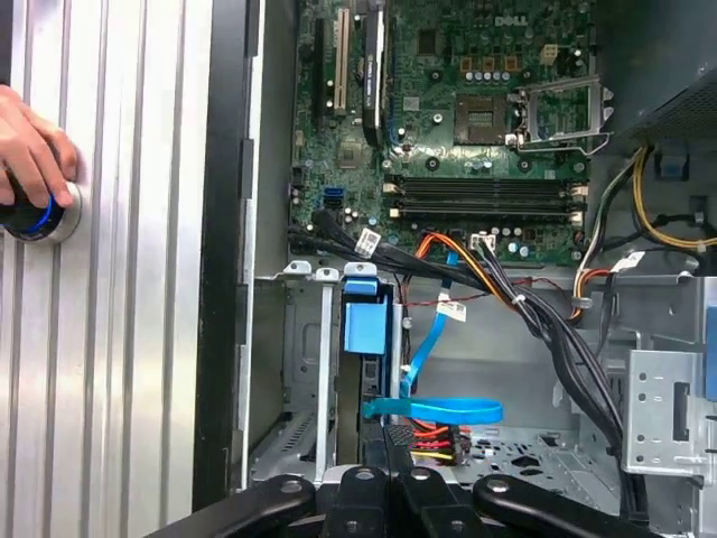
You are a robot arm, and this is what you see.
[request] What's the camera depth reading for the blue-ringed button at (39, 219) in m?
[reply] 0.400
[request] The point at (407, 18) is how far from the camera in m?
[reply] 0.377
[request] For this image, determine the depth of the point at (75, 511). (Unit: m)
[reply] 0.422
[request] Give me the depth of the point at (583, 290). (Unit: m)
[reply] 0.338
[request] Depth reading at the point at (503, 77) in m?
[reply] 0.361
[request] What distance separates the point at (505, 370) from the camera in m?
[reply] 0.382
